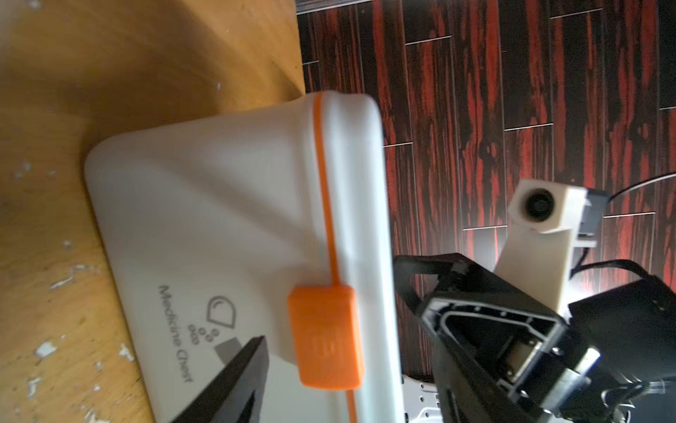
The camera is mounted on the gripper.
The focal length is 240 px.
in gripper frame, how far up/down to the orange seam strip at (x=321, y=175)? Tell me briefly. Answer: Go 5.7 cm up.
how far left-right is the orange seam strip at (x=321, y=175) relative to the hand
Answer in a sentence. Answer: Centering the tool tip on the orange seam strip at (x=321, y=175) calls for a sideways translation of 1.0 cm to the left.
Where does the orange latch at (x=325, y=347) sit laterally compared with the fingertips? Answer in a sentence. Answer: The left-right offset of the orange latch at (x=325, y=347) with respect to the end effector is 0.9 cm to the left.
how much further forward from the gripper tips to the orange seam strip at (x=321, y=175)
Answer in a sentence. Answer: Projected onto the approach axis, the distance from the fingertips to the orange seam strip at (x=321, y=175) comes to 3.1 cm.
